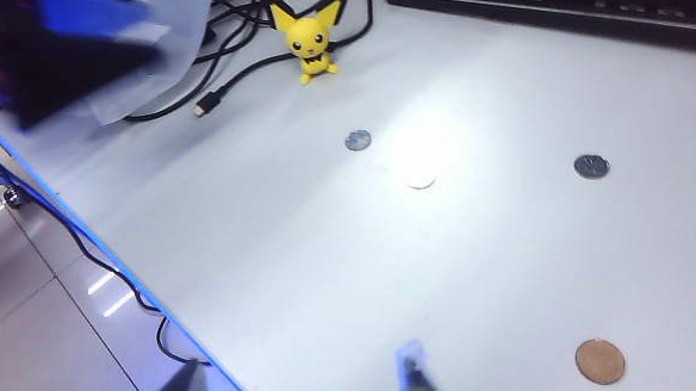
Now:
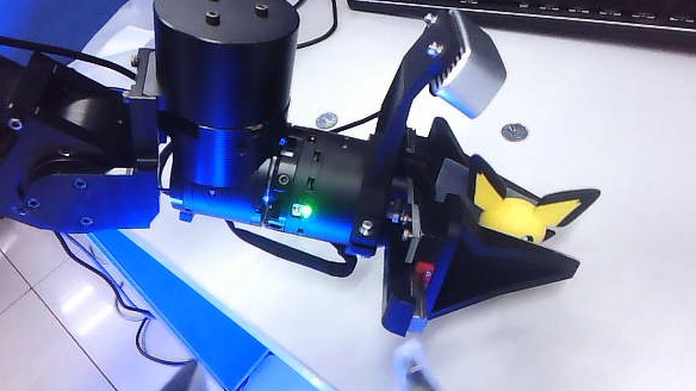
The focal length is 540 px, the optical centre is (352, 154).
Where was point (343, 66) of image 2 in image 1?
[379, 72]
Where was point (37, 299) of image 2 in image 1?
[60, 288]
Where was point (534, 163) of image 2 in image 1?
[618, 209]
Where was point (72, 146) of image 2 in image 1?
moved
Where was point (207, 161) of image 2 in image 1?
moved
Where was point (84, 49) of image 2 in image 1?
hidden
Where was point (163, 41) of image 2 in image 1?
moved
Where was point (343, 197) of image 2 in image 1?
moved
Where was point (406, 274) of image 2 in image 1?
moved
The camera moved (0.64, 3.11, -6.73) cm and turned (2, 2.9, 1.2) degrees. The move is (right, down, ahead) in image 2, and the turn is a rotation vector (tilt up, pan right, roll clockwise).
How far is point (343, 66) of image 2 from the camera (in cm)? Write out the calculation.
Same point in image 1: (379, 72)
Lens distortion: small
Without the rotation = (379, 72) rotated by (-2, -2.9, -1.2) degrees = (350, 91)
Shift in y = 91 − 66 = 25 px
Pixels from centre = 91 − 154 = -63 px
Depth = (focal length × move down − pixels from centre × move ahead) ÷ shift = (540 × 3.11 − (-63) × (-6.73)) ÷ 25 = (1679.4 − 423.99) ÷ 25 = 1255.41 ÷ 25 = 50.2 cm
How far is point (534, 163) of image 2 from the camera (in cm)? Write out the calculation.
Same point in image 1: (618, 209)
Lens distortion: small
Without the rotation = (618, 209) rotated by (-2, -2.9, -1.2) degrees = (587, 221)
Shift in y = 221 − 163 = 58 px
Pixels from centre = 221 − 154 = 67 px
Depth = (focal length × move down − pixels from centre × move ahead) ÷ shift = (540 × 3.11 − 67 × (-6.73)) ÷ 58 = (1679.4 − (-450.91)) ÷ 58 = 2130.31 ÷ 58 = 36.7 cm
